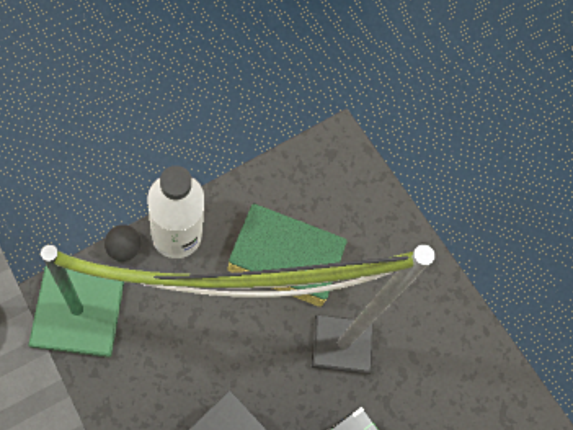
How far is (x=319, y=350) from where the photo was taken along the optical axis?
884mm

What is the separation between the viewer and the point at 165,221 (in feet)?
2.66

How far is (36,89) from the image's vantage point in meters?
1.76

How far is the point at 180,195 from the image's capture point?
0.77 metres

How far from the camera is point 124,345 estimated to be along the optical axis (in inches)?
34.56

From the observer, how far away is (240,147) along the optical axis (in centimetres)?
177.3

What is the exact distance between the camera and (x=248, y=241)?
35.22 inches

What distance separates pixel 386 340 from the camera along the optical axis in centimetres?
91.3
